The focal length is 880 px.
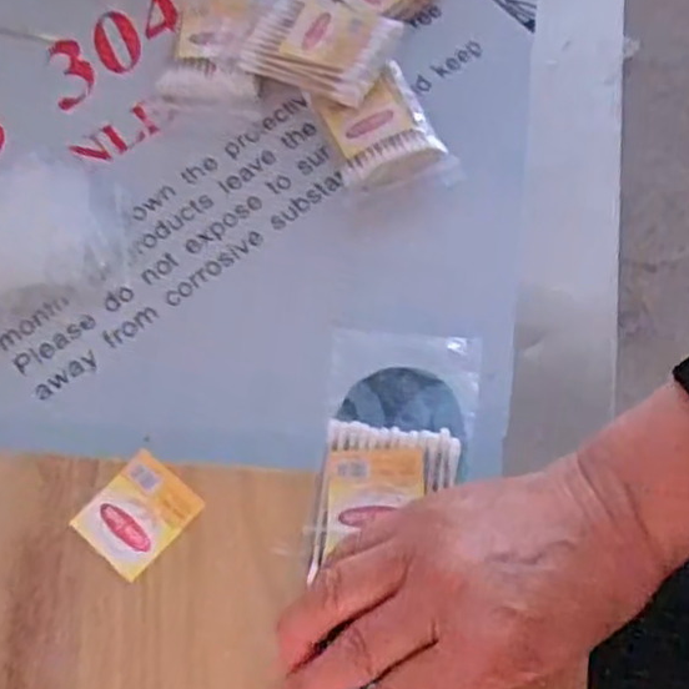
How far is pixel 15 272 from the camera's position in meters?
0.478

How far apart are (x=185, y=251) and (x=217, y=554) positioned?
192mm

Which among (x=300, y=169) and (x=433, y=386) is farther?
(x=300, y=169)

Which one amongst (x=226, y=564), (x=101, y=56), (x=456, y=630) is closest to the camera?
(x=456, y=630)

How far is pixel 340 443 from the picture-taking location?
1.212ft

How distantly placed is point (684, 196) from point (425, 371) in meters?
0.753

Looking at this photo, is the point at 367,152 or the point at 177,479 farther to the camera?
the point at 367,152

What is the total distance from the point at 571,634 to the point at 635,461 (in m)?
0.064

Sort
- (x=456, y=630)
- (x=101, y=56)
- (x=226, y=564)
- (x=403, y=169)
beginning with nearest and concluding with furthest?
(x=456, y=630) → (x=226, y=564) → (x=403, y=169) → (x=101, y=56)

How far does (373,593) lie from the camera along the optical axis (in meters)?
0.298

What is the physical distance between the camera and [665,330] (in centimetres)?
98.3

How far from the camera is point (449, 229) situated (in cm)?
47.8

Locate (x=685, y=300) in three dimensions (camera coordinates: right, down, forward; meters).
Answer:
(0.392, -0.051, 0.984)

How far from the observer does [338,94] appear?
49.3cm

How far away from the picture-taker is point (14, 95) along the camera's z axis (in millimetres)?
553

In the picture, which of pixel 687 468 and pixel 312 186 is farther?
pixel 312 186

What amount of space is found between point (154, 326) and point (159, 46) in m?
0.182

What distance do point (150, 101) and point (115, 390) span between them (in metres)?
0.177

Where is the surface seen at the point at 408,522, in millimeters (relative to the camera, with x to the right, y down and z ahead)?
(23, 63, 304)

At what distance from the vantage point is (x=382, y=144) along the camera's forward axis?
48.8 cm

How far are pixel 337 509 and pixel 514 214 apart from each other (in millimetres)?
209

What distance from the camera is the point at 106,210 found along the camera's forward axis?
502 mm

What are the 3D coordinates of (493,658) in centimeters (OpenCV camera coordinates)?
(4.8, 10.1, 27.1)
